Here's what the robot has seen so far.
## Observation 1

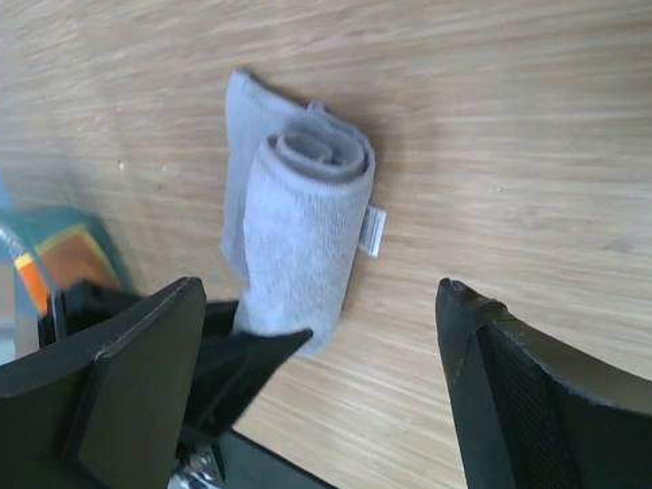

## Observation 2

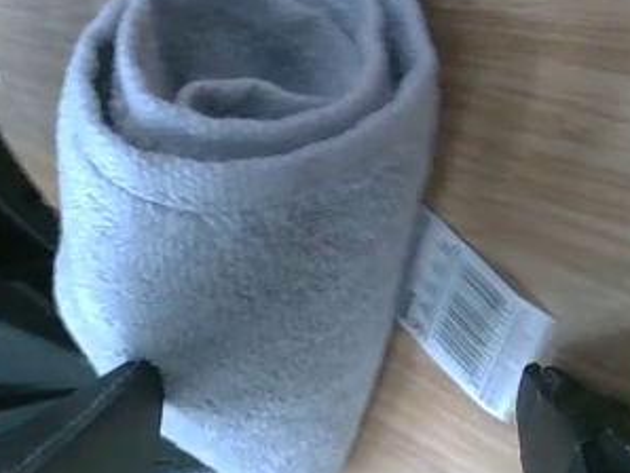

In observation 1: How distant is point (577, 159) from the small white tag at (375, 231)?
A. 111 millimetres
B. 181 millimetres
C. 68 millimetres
A
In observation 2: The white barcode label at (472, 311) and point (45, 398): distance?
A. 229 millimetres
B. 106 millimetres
B
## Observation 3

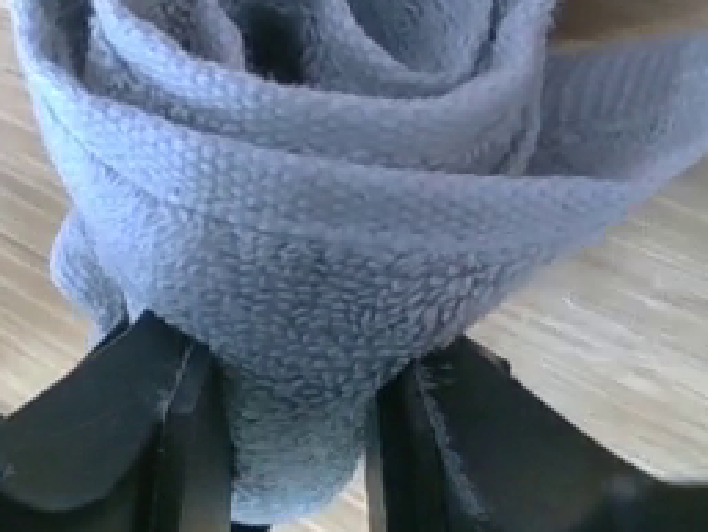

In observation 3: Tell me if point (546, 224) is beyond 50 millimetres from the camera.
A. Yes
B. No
A
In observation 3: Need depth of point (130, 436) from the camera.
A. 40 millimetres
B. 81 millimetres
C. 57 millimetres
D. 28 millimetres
B
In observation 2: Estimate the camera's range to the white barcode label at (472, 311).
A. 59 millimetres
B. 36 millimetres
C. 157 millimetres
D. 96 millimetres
C
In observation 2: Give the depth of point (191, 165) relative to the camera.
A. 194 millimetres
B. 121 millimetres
B
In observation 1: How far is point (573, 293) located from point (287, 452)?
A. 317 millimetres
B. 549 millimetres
A
